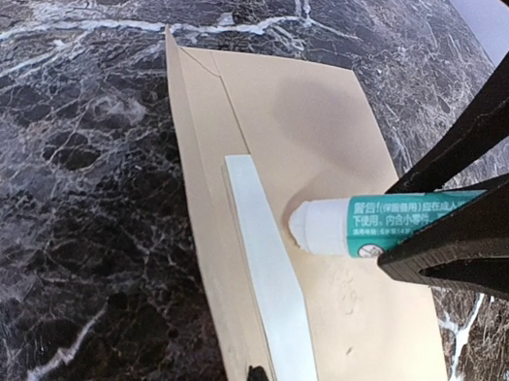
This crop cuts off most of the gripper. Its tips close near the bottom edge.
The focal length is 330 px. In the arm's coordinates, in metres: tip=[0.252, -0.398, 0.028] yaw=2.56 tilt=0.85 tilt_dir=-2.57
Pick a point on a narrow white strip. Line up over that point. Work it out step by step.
Narrow white strip: at (279, 295)
Going straight down, the gripper lands at: (230, 373)
Offset right in the image ~ 0.020 m
Offset up in the image ~ 0.028 m
Image right, in the arm's axes = (cos(yaw), sin(yaw)) = (cos(2.56), sin(2.56)) = (-0.836, 0.549)
Image up, in the arm's axes = (-sin(yaw), cos(yaw)) = (-0.549, -0.836)
Move = offset right * image right + offset up * image up = 0.020 * (-0.836, 0.549) + 0.028 * (-0.549, -0.836) = (-0.032, -0.012) m
New position = tip + move = (0.252, -0.398) + (-0.032, -0.012) = (0.220, -0.410) m
Length of the move = sqrt((-0.032)**2 + (-0.012)**2) = 0.034 m
Lined up before moving (within 0.02 m)? 0.034 >= 0.02, so no
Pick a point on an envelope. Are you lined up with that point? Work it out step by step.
Envelope: at (294, 114)
Going straight down, the gripper lands at: (230, 373)
Offset right in the image ~ 0.031 m
Offset up in the image ~ 0.109 m
Image right, in the arm's axes = (cos(yaw), sin(yaw)) = (cos(2.56), sin(2.56)) = (-0.836, 0.549)
Image up, in the arm's axes = (-sin(yaw), cos(yaw)) = (-0.549, -0.836)
Move = offset right * image right + offset up * image up = 0.031 * (-0.836, 0.549) + 0.109 * (-0.549, -0.836) = (-0.086, -0.074) m
New position = tip + move = (0.252, -0.398) + (-0.086, -0.074) = (0.166, -0.472) m
Length of the move = sqrt((-0.086)**2 + (-0.074)**2) = 0.113 m
Lined up (within 0.02 m)? 0.113 >= 0.02, so no
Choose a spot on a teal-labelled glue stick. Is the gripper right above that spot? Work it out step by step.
Teal-labelled glue stick: at (359, 226)
Going straight down, the gripper lands at: (230, 373)
Offset right in the image ~ 0.035 m
Offset up in the image ~ 0.048 m
Image right, in the arm's axes = (cos(yaw), sin(yaw)) = (cos(2.56), sin(2.56)) = (-0.836, 0.549)
Image up, in the arm's axes = (-sin(yaw), cos(yaw)) = (-0.549, -0.836)
Move = offset right * image right + offset up * image up = 0.035 * (-0.836, 0.549) + 0.048 * (-0.549, -0.836) = (-0.056, -0.021) m
New position = tip + move = (0.252, -0.398) + (-0.056, -0.021) = (0.196, -0.419) m
Length of the move = sqrt((-0.056)**2 + (-0.021)**2) = 0.060 m
Lined up (within 0.02 m)? 0.060 >= 0.02, so no
